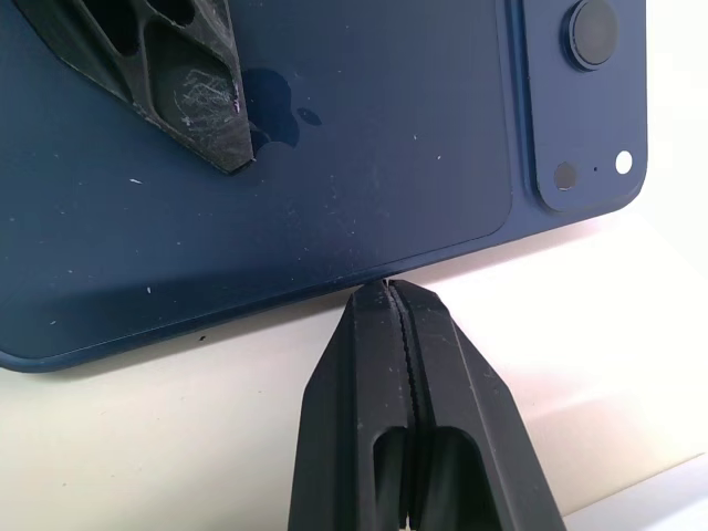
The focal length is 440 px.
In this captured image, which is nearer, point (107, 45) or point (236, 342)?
point (107, 45)

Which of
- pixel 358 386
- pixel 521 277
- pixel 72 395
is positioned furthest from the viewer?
pixel 521 277

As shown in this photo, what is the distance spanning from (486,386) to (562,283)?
0.08 m

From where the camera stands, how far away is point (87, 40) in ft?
0.22

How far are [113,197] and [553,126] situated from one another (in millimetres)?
103

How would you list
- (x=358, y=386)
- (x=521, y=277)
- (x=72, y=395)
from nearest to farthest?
(x=358, y=386)
(x=72, y=395)
(x=521, y=277)

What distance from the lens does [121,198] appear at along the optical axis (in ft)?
0.27

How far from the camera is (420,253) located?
10.1 centimetres

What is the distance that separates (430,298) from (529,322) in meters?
0.06

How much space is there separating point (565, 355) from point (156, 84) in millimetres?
121

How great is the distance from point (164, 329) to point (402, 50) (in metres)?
0.08

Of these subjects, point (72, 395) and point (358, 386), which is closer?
point (358, 386)

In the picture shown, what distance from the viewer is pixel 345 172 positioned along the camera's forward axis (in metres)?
0.09

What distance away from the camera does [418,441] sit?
6.0 centimetres

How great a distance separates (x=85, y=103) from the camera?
7.6 centimetres

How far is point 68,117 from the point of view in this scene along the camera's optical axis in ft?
0.25

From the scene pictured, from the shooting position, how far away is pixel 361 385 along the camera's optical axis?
0.06 meters

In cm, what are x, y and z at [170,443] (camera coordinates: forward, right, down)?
(9.3, -3.8, 3.8)

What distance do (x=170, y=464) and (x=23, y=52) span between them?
83 mm

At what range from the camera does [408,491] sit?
0.201ft

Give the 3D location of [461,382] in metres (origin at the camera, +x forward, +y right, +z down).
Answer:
(0.063, 0.016, 0.017)

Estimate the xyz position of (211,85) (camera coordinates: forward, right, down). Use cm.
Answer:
(7.5, -2.4, -3.1)

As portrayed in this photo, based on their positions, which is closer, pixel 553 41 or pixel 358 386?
pixel 358 386
